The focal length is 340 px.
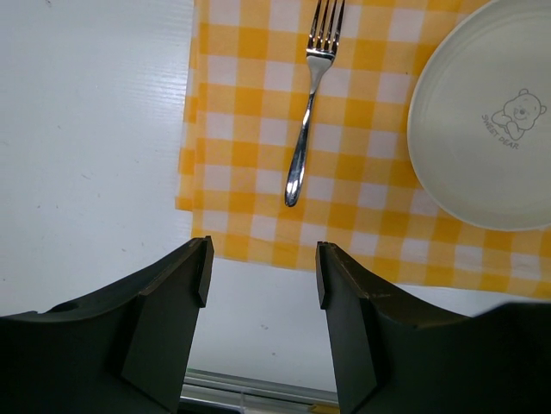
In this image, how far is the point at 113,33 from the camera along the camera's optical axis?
0.319 metres

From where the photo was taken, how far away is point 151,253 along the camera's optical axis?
39.3 centimetres

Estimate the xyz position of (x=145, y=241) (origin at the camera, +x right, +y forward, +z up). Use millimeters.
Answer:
(-149, 389, -36)

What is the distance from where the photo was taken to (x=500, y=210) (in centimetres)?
31.8

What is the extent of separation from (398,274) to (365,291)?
278 mm

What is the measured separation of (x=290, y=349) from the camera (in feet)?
1.357

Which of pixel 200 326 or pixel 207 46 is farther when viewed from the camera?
pixel 200 326

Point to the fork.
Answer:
(306, 129)

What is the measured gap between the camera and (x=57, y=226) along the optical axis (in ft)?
1.301

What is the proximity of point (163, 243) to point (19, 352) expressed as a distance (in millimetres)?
351

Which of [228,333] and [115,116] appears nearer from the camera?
[115,116]

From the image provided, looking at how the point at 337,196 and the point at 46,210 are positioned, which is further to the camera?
the point at 46,210

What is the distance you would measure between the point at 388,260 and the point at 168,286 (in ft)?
0.942

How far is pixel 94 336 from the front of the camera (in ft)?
0.200

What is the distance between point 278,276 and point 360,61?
9.20 inches

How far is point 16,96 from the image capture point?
351 mm

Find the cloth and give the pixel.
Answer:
(232, 147)

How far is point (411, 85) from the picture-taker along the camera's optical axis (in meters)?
0.297

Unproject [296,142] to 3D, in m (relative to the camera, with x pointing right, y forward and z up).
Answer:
(0.020, 0.326, 0.065)
